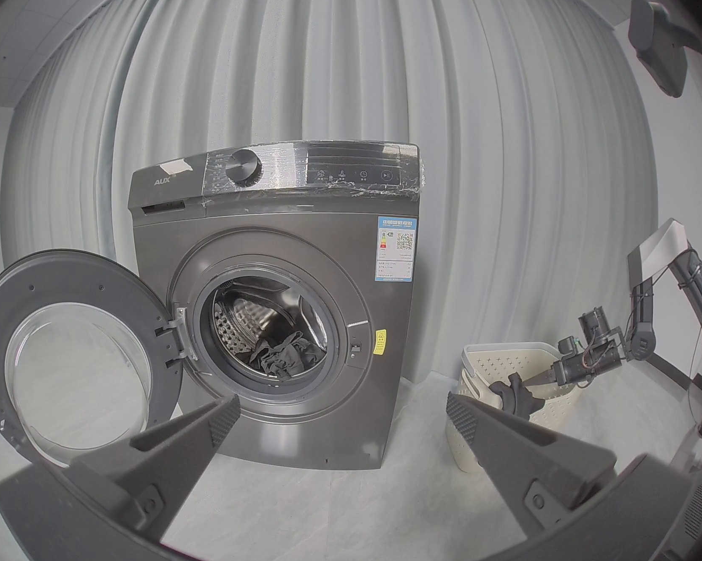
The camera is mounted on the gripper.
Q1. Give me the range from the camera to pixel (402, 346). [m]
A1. around 0.416 metres

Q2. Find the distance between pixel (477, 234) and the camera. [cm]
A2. around 80.2 centimetres

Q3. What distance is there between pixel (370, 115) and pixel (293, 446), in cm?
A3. around 112.8 centimetres

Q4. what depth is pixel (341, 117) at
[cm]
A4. around 69.9 centimetres

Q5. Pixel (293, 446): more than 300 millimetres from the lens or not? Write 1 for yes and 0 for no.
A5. 1

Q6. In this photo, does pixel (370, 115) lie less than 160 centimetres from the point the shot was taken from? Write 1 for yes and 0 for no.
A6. 1

